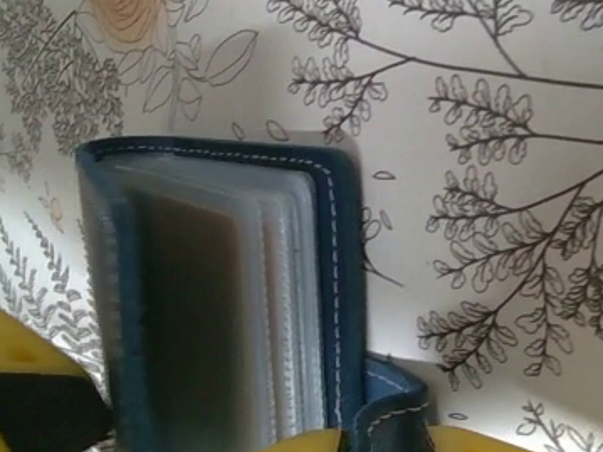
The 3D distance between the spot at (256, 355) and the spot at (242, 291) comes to 0.013 meters.
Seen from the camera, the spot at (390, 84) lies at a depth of 0.111 meters.
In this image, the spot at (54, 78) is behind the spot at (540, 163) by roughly 0.116 meters.
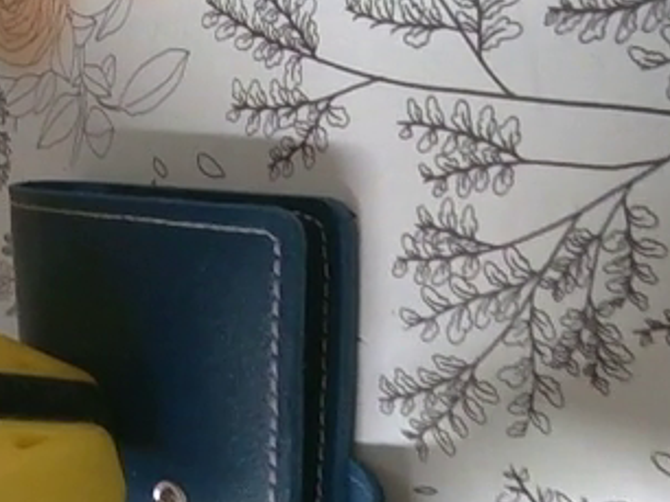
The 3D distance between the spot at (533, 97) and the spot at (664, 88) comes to 0.016 meters.
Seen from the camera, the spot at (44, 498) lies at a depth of 0.120 meters.
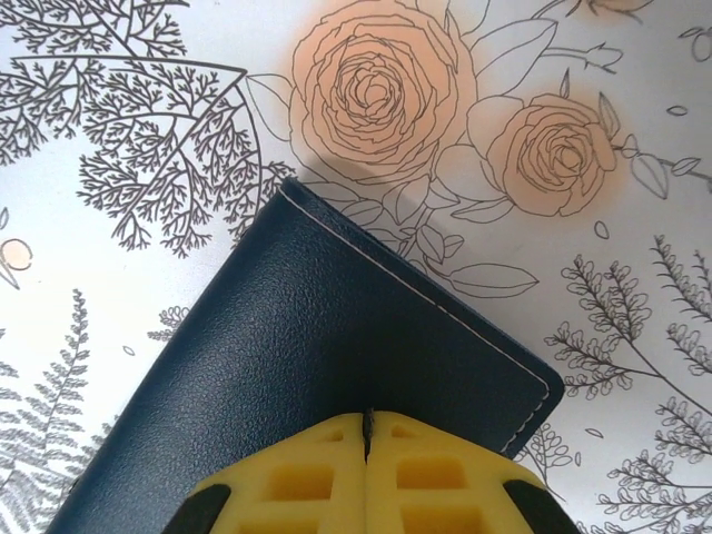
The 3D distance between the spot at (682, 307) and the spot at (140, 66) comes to 0.136 meters.
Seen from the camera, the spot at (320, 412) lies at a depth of 0.093 meters.
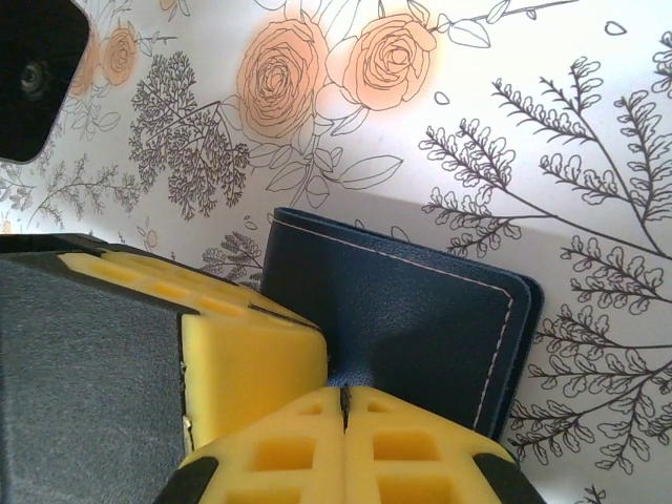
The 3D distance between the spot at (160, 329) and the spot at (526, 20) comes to 0.103 meters.
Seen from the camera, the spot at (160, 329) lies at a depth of 0.074 meters.
